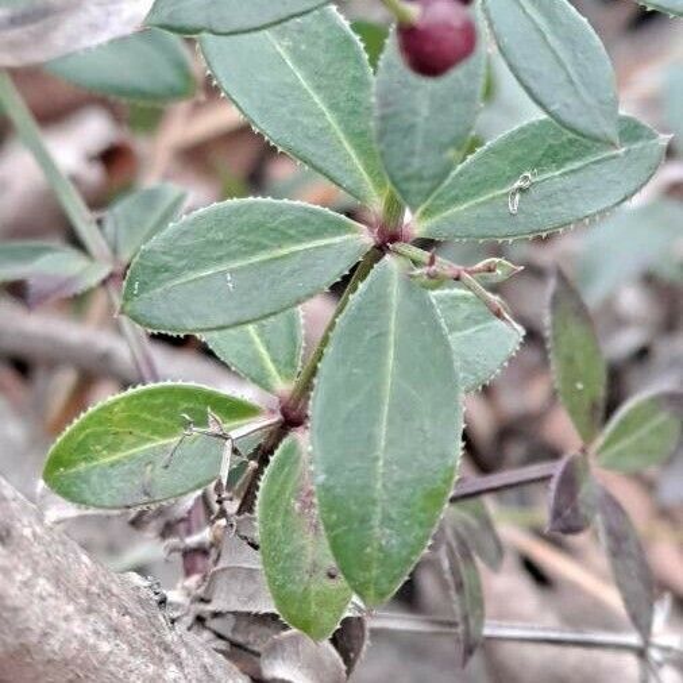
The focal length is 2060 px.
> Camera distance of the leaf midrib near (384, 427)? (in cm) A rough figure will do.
18 cm
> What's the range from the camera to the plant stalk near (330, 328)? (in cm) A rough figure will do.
19 cm
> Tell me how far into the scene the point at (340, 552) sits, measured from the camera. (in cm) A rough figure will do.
17 cm
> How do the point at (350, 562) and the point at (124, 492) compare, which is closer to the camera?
the point at (350, 562)
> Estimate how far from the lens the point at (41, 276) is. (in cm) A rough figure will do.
25 cm
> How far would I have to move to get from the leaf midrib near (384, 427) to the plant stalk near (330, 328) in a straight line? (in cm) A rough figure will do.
2 cm
